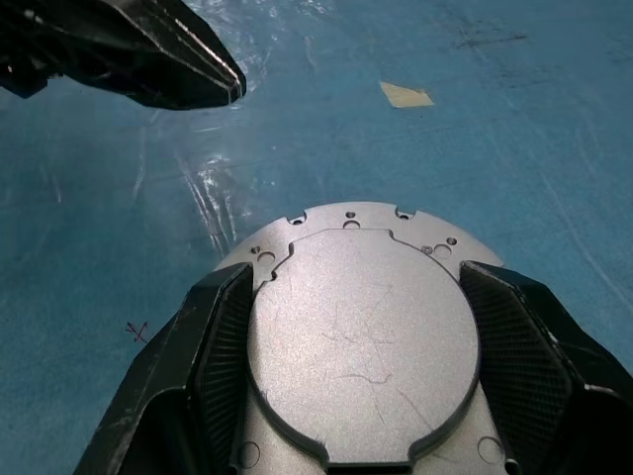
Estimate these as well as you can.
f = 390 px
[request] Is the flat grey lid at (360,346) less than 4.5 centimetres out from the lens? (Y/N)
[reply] N
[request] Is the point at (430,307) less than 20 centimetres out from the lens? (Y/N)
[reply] Y
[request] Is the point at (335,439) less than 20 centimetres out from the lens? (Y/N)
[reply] Y
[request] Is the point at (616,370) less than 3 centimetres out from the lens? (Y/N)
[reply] N
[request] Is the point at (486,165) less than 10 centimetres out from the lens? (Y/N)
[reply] N
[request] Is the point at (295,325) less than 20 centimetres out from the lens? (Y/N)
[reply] Y
